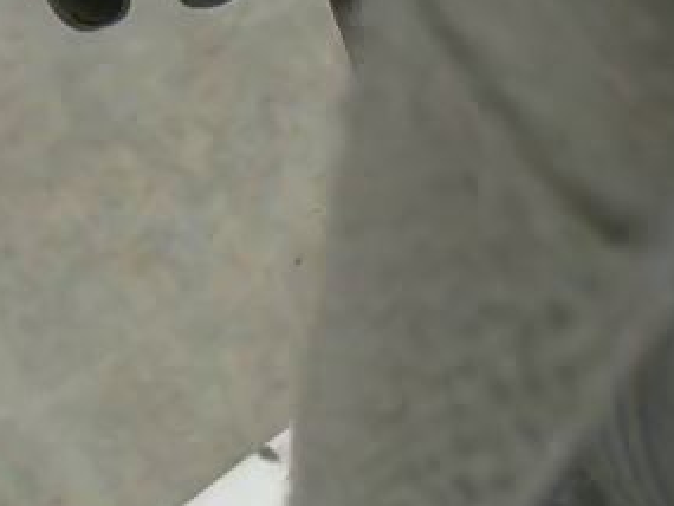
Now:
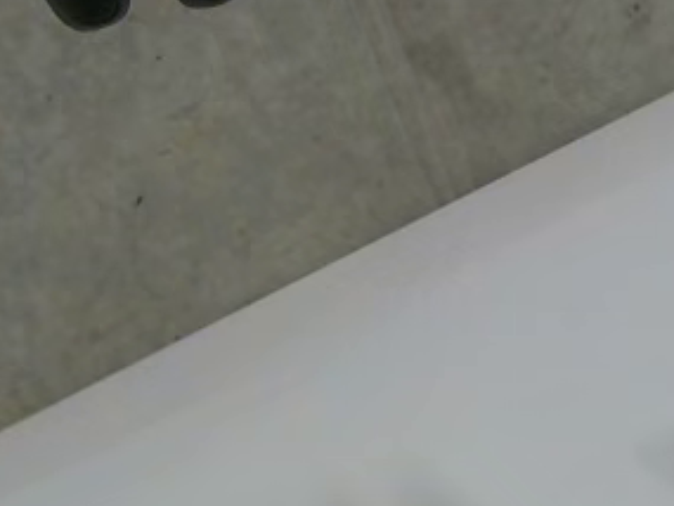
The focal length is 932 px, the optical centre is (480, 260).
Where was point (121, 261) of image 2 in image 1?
[292, 316]
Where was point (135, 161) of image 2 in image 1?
[291, 226]
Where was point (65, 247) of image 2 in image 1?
[242, 311]
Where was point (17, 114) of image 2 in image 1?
[186, 202]
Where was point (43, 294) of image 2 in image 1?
[230, 356]
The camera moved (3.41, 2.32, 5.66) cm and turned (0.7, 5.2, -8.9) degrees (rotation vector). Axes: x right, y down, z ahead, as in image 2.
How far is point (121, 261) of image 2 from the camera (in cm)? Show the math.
Match in image 1: (292, 316)
Lens distortion: small
Corrected for the turn = (292, 316) rotated by (-0.7, -5.2, 8.9) degrees = (195, 292)
Shift in x = 195 − 121 = 74 px
Pixels from centre = 195 − 480 = -285 px
Depth = (focal length × move right − pixels from centre × move ahead) ÷ shift = (932 × 3.41 − (-285) × 5.66) ÷ 74 = (3178.12 − (-1613.1)) ÷ 74 = 4791.22 ÷ 74 = 64.7 cm
